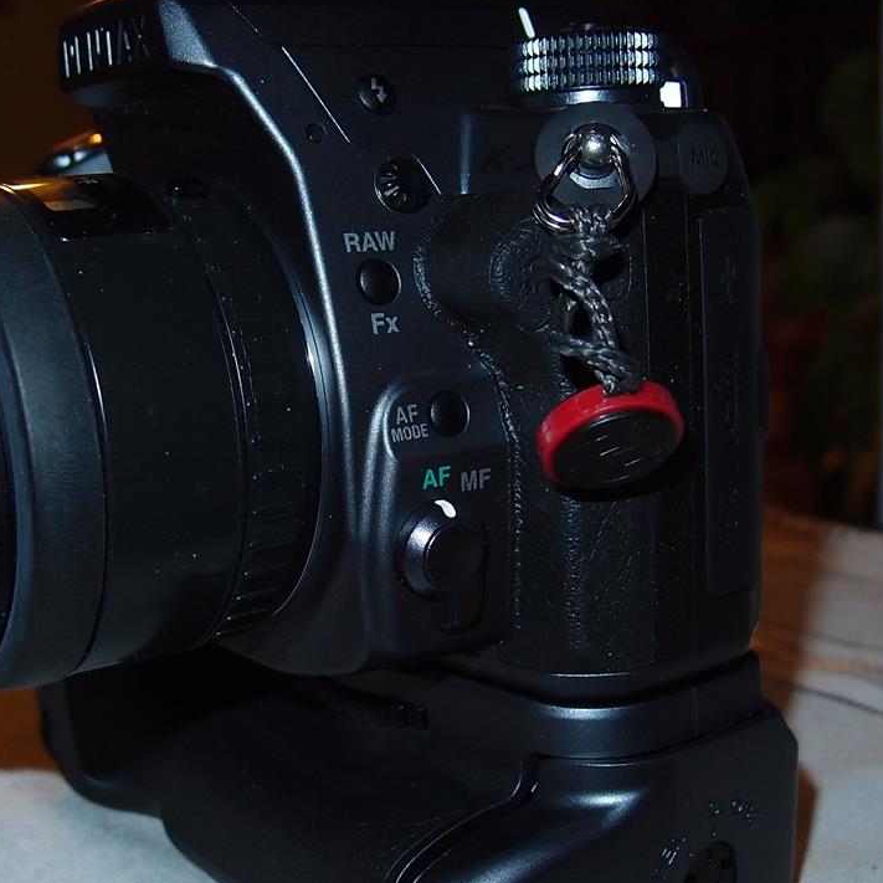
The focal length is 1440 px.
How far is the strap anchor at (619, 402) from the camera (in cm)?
17.1
